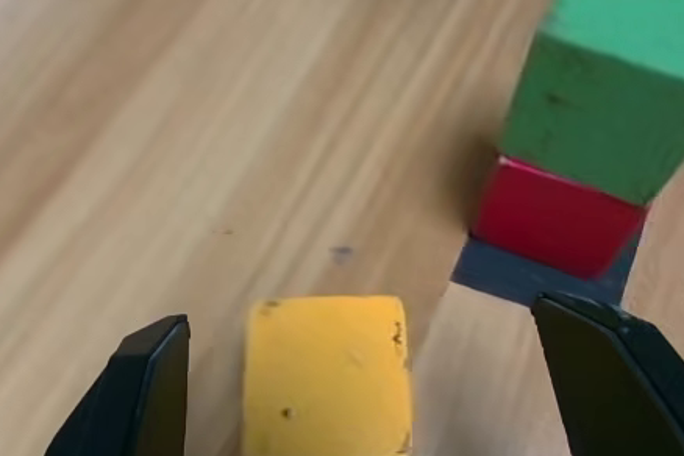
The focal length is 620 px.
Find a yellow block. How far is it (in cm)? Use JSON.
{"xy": [328, 409], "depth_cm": 13.8}
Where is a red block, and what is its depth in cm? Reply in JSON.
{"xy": [559, 217], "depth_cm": 17.0}
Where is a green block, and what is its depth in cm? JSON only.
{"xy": [631, 64], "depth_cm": 12.7}
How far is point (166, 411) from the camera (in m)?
0.101
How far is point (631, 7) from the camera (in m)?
0.133
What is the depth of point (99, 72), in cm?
23.3
